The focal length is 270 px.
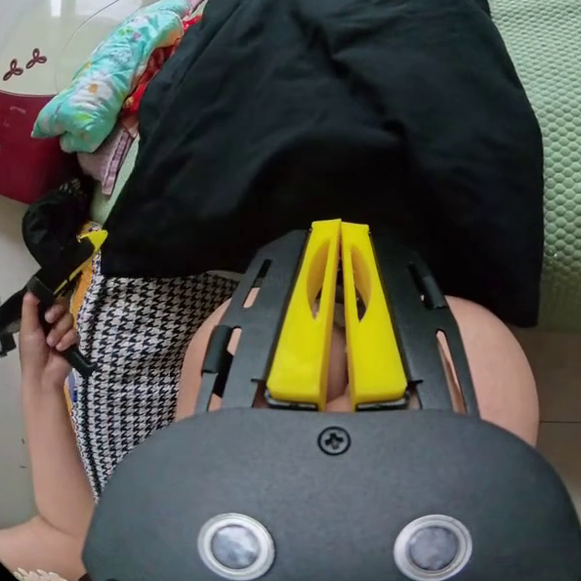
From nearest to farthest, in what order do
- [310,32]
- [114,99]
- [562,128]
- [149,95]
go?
[562,128] → [310,32] → [149,95] → [114,99]

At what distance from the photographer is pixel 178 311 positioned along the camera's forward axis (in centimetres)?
74.7

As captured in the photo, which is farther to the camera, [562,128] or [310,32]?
[310,32]

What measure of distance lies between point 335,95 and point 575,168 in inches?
8.90

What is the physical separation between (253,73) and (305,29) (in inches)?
3.84

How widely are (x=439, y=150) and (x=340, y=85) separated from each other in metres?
0.14

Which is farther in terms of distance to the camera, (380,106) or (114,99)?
(114,99)

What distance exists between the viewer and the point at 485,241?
14.8 centimetres

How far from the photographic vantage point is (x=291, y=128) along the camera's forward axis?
24.2 centimetres

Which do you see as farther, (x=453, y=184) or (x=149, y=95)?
(x=149, y=95)

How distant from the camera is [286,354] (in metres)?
0.07

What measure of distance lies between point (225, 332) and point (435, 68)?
253mm

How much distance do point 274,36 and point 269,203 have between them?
0.25 meters

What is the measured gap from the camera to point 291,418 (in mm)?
56

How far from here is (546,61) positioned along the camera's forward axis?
0.328ft

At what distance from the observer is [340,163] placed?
20.7 centimetres

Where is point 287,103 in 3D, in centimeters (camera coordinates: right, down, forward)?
(-1.1, -19.9, 24.9)

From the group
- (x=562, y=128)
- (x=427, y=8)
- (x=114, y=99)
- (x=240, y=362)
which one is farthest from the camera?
(x=114, y=99)

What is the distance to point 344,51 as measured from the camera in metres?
0.22

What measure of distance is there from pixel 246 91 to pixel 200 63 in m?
0.13

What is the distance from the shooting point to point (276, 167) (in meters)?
0.25

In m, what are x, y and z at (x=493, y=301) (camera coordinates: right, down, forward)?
(0.145, 0.014, 0.163)

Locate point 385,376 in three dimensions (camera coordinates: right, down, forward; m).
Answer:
(0.023, 0.022, 0.065)
